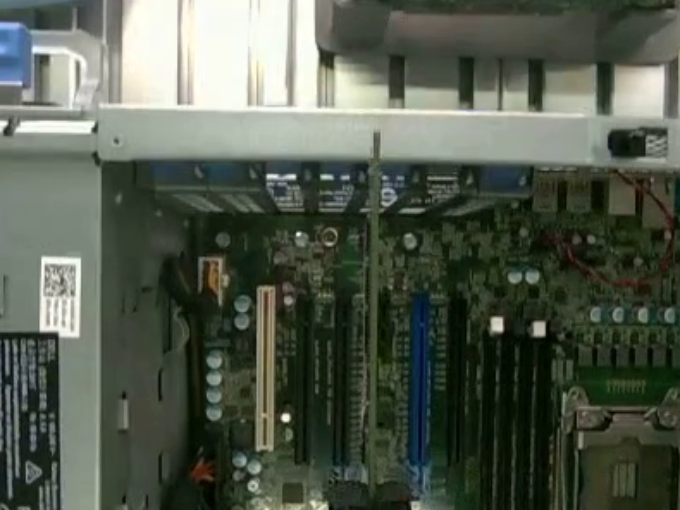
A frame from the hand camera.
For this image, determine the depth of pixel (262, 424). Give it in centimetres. 34.9 cm
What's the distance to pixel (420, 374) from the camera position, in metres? 0.358 m
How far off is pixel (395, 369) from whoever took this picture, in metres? 0.366 m
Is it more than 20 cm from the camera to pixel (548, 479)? yes
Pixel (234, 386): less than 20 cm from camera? no
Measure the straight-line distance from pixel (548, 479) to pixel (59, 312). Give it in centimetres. 27.3 cm
